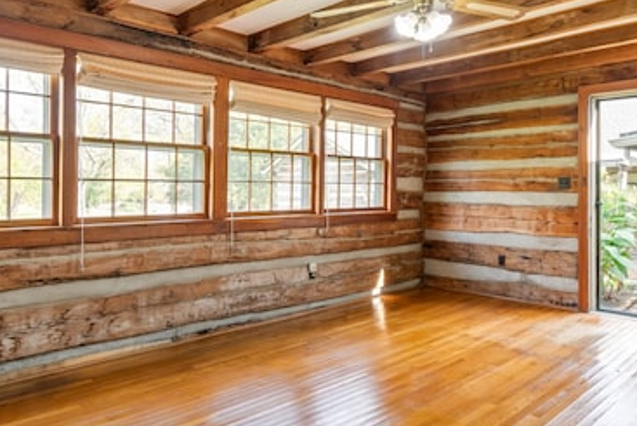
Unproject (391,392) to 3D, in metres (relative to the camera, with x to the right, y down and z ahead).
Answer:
(0.50, 1.17, 3.33)

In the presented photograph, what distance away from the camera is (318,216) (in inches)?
217

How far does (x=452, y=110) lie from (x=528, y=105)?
3.52 feet

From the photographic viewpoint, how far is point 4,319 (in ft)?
12.2

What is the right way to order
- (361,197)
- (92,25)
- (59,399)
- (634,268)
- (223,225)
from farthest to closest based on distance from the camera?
(634,268)
(361,197)
(223,225)
(92,25)
(59,399)

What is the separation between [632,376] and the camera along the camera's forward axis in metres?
3.45

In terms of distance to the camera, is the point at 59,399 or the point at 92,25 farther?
the point at 92,25

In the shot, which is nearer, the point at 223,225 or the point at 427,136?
the point at 223,225

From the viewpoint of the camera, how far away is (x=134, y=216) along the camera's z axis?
4.36m

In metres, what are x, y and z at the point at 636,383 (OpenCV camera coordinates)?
(2.21, 1.18, 3.32)

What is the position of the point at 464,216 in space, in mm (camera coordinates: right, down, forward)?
(1903, 41, 6329)

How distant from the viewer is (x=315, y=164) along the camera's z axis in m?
5.55

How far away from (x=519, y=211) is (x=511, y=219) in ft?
0.50

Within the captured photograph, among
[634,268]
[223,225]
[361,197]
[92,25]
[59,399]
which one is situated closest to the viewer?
[59,399]

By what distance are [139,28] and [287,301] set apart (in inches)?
113

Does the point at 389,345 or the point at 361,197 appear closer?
the point at 389,345

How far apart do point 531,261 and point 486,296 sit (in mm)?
744

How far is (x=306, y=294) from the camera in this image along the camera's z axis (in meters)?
5.44

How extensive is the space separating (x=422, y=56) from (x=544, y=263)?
107 inches

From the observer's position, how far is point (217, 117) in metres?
4.71

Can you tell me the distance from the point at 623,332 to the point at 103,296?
453 centimetres

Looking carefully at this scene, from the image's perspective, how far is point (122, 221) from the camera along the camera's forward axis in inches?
168

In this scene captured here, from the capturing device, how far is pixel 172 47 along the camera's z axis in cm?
447
